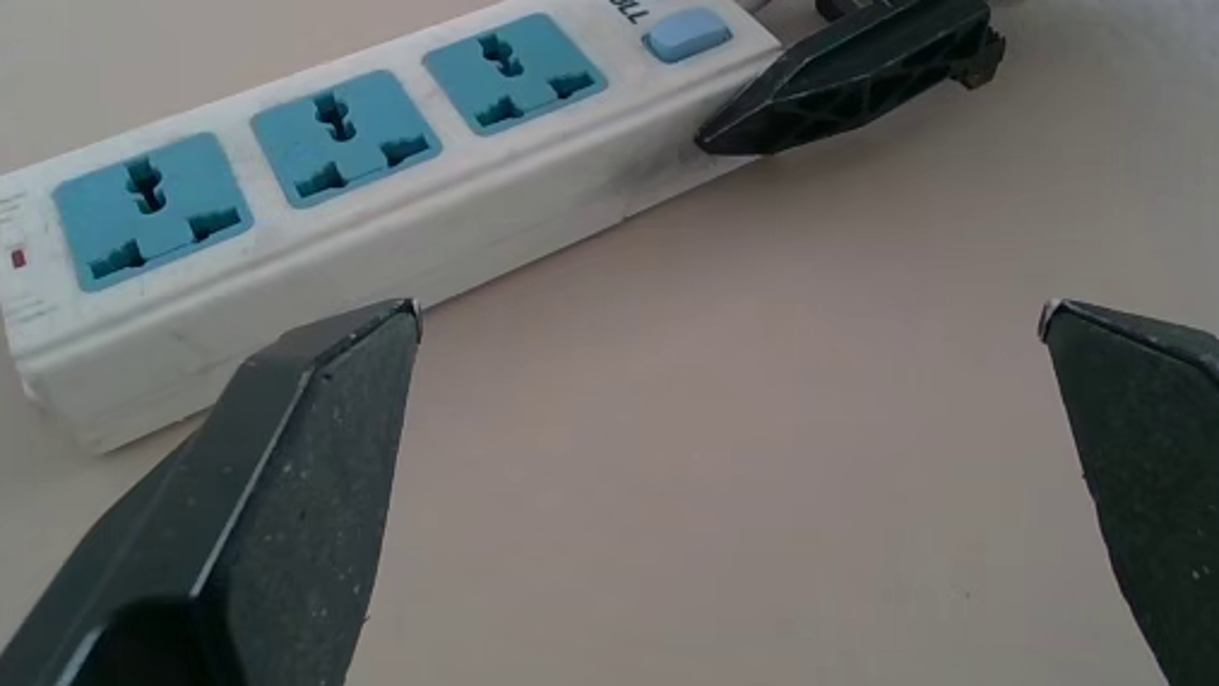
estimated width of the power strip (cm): 6
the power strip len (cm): 17
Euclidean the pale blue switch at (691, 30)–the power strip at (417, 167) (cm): 7
